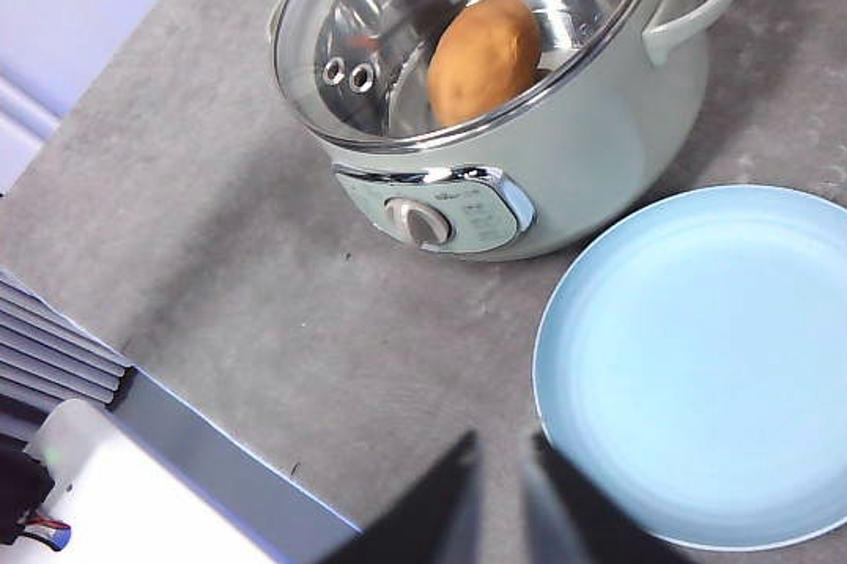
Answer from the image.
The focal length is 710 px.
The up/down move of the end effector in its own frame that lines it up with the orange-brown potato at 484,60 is 59mm up.
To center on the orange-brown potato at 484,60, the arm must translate left.
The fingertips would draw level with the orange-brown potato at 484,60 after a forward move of 324mm.
